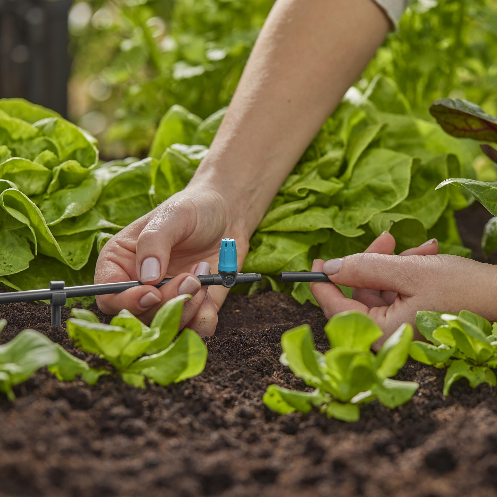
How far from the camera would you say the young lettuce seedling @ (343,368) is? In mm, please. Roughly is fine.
I'd say 459 mm.
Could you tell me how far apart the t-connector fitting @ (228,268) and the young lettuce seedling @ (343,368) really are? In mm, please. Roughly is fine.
Looks like 158 mm.
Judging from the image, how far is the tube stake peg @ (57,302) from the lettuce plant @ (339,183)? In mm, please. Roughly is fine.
Best guess: 298 mm.
